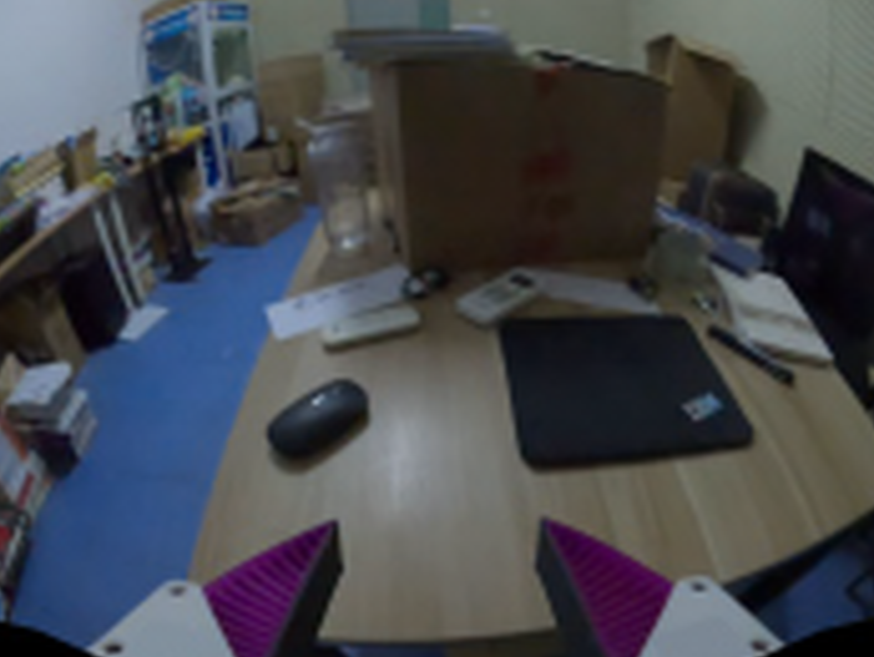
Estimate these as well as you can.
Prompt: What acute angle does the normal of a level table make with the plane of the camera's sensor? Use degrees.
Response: 35°

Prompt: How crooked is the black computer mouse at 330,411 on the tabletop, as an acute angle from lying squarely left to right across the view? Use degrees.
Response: 49°

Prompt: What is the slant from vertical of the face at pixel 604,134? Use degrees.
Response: 1°

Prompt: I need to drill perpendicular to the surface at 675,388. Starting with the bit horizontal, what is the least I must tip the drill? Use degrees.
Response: 90°

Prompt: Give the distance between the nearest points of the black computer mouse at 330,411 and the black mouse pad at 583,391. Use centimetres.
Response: 13.6 cm

